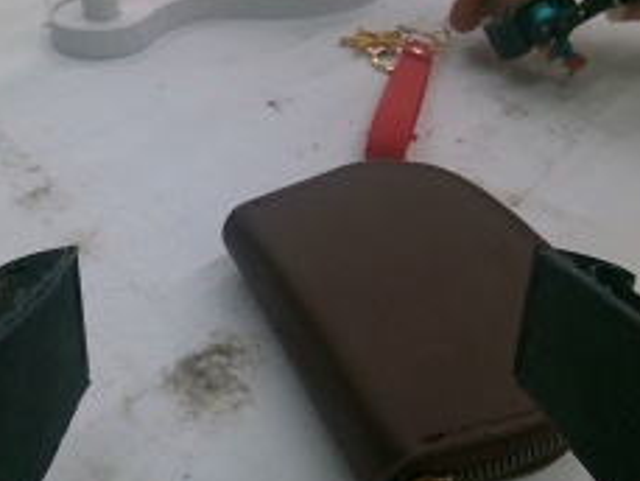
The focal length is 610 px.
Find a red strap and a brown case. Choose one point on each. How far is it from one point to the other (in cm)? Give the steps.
Red strap: pixel (395, 118), depth ≈ 26.1 cm
Brown case: pixel (381, 255), depth ≈ 18.3 cm
Offset across the image ≈ 6.6 cm
Depth offset = 26.1 - 18.3 = 7.8 cm
Total distance = √(offset across the image² + depth offset²) = √(6.6² + 7.8²) = 10.2 cm
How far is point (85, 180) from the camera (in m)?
0.250
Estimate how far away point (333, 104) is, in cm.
29.6
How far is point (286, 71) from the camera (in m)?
0.317
